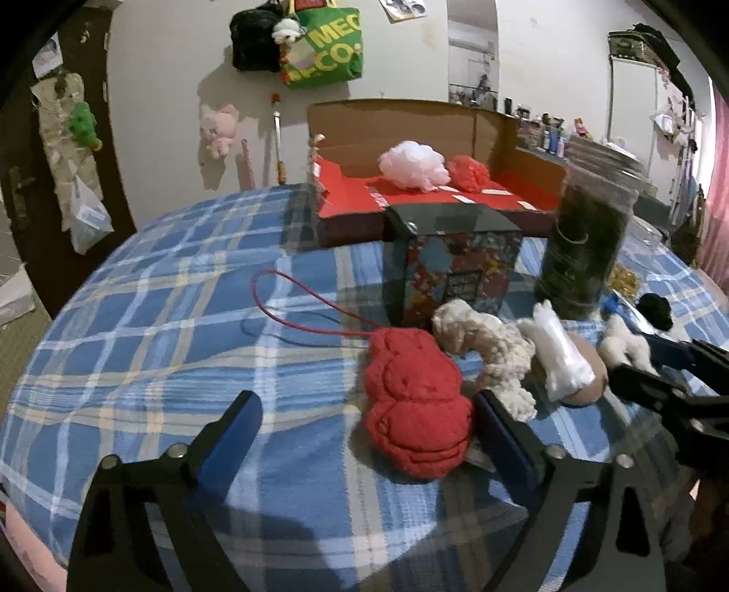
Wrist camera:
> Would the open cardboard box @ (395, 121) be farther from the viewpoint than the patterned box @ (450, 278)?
Yes
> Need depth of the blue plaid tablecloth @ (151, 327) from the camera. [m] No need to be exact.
I'd say 0.17 metres.
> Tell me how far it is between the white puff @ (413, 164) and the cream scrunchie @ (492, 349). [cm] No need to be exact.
29 centimetres
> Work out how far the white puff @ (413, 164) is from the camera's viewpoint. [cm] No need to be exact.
Its depth is about 31 centimetres.
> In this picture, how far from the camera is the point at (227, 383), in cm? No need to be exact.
13 centimetres, roughly.
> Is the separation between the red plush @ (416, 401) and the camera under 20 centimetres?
Yes
